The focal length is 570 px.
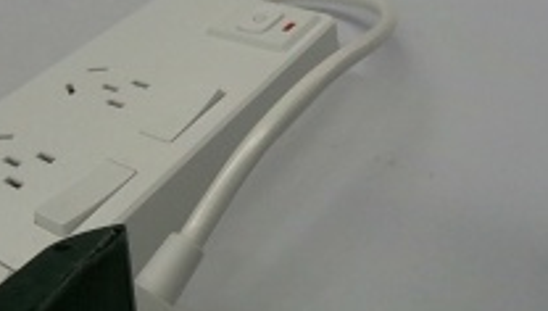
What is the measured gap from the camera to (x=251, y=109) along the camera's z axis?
0.20m

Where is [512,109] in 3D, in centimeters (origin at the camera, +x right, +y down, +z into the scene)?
(9.1, -1.8, 21.3)

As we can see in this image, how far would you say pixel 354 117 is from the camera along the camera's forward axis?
224 mm

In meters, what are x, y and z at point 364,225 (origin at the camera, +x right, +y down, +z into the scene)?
(0.029, 0.022, 0.181)

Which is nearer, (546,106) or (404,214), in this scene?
(404,214)

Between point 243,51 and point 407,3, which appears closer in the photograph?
point 243,51

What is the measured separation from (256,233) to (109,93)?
0.249 ft

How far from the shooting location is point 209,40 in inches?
9.12

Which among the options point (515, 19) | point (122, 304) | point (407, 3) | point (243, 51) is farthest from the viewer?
point (407, 3)

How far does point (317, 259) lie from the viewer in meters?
0.17

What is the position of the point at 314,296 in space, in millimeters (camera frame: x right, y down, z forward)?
(12, 41, 164)

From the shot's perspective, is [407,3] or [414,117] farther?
[407,3]

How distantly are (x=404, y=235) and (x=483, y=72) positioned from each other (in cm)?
9.4

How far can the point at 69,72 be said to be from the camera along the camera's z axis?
230mm

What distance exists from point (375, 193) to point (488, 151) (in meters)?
0.04

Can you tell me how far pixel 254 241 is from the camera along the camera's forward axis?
18.3cm

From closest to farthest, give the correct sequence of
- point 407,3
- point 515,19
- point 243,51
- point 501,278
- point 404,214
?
1. point 501,278
2. point 404,214
3. point 243,51
4. point 515,19
5. point 407,3

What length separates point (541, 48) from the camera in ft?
0.79

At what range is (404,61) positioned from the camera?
0.812ft

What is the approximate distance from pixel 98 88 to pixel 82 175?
0.156 feet

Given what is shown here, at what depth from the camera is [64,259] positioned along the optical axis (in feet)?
0.27

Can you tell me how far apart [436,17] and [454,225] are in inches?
5.17

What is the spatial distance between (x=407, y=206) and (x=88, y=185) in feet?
0.32
